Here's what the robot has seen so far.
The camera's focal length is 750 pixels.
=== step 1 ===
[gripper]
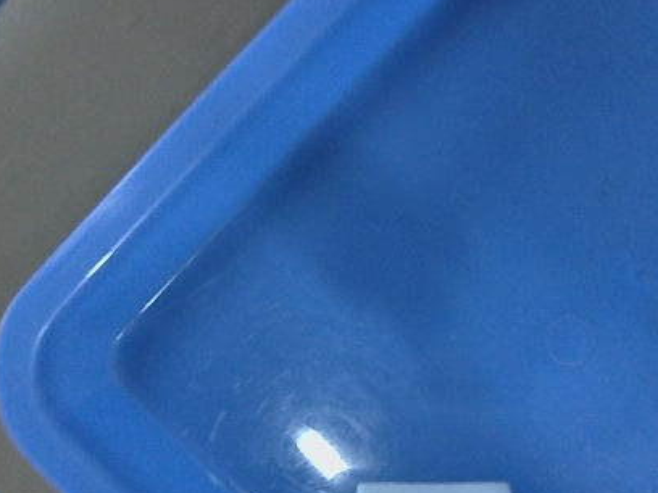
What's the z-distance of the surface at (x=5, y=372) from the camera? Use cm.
Roughly 22.0 centimeters from the viewpoint.
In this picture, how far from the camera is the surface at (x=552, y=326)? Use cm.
About 22.3 centimeters.
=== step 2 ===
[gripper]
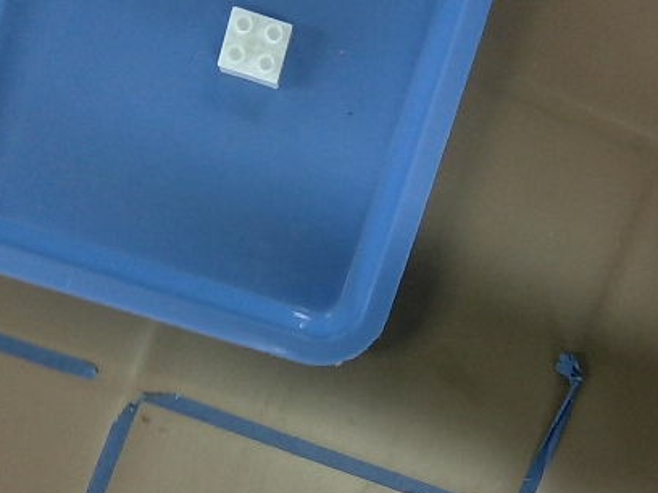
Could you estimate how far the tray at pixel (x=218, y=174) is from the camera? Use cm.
I'd estimate 42.6 centimeters.
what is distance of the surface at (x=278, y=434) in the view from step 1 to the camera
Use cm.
Maybe 23.8 centimeters.
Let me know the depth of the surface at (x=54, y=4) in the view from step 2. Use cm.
It's roughly 41.5 centimeters from the lens.
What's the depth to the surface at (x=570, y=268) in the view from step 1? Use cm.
It's 22.2 centimeters away.
